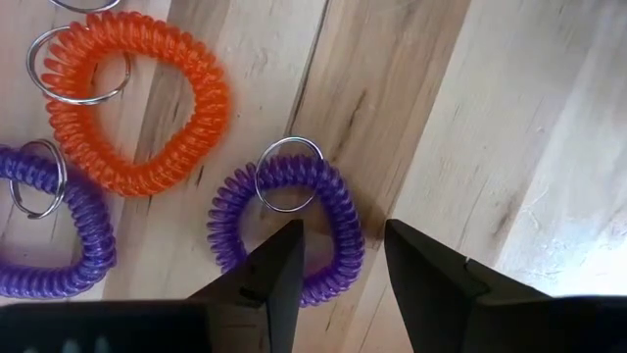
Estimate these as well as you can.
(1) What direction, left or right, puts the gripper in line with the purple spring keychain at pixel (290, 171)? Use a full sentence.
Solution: In this image, the purple spring keychain at pixel (290, 171) sits on the gripper's left.
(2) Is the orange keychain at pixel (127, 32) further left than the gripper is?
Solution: Yes.
